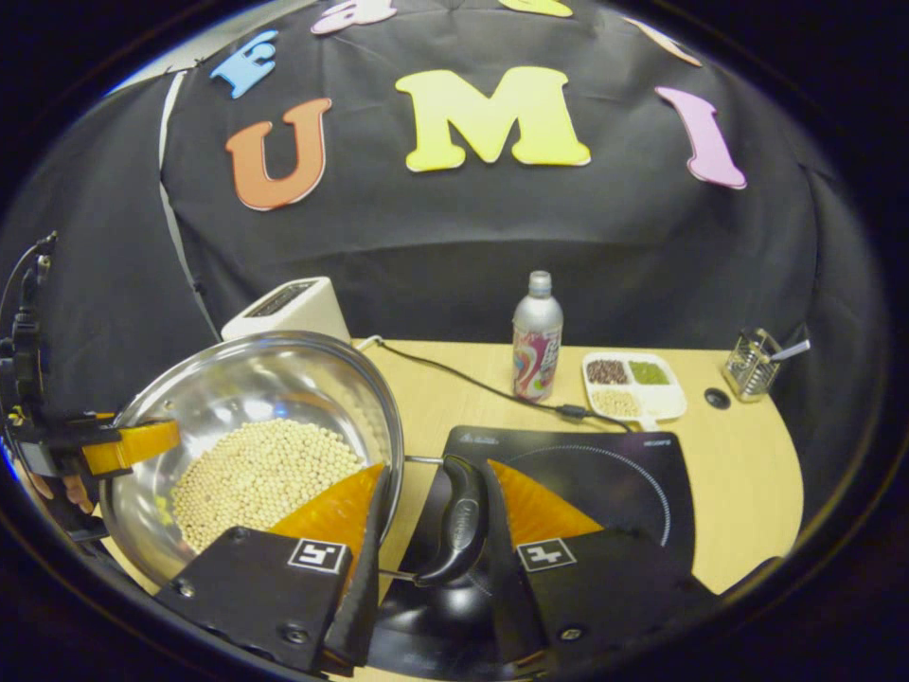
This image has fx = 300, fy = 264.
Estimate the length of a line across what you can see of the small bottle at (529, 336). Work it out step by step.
Physical span ≈ 6.1 cm
Edge pixels: (513, 336), (561, 336)
Apparent span = 561 - 513 = 48 px
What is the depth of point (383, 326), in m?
0.723
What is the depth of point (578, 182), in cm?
43.9
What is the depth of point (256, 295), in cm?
74.4
